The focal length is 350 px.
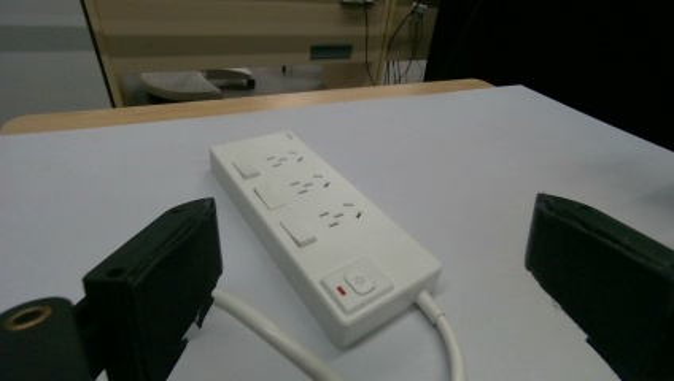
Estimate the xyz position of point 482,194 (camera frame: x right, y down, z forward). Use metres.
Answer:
(0.148, 0.004, 0.351)

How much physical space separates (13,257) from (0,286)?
2.4 centimetres

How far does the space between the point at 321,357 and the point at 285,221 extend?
94 mm

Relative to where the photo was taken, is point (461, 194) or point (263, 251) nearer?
point (263, 251)

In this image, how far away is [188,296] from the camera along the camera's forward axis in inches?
3.01

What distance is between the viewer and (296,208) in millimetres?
263

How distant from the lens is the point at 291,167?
307 mm

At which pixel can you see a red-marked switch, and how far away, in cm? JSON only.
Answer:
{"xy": [355, 283], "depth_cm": 21.0}

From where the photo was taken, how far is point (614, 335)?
6.9cm

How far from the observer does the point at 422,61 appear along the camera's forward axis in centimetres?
183.9

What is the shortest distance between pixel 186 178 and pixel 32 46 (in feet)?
3.759

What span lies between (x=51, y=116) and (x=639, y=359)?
1.795ft

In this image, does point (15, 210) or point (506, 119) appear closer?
point (15, 210)

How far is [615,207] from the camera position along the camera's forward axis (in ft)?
1.185

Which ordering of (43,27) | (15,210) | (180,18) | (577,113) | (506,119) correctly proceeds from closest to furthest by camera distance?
(15,210)
(506,119)
(577,113)
(43,27)
(180,18)

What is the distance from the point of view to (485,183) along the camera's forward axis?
0.370 meters

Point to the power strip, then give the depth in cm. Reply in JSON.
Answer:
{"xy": [318, 230], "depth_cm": 24.6}

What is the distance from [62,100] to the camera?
1.148 metres

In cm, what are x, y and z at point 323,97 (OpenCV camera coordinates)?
(-2.3, -15.2, 56.1)
